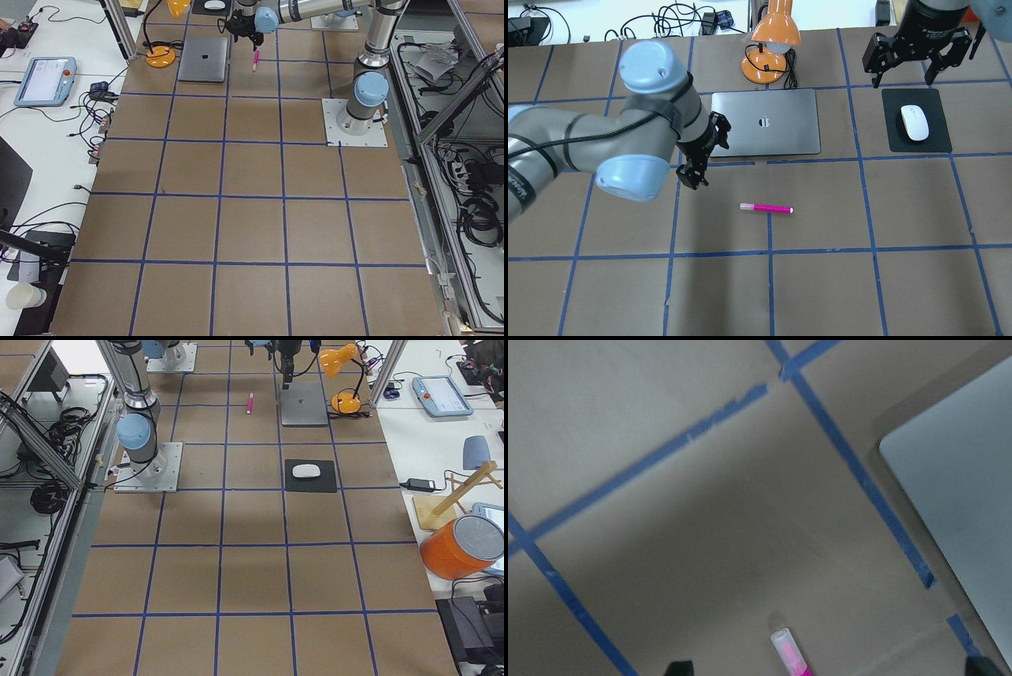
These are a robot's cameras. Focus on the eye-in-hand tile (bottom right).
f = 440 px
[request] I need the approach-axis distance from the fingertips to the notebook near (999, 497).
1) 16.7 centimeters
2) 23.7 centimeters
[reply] 1
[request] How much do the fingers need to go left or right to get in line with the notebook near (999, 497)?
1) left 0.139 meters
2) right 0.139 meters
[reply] 2
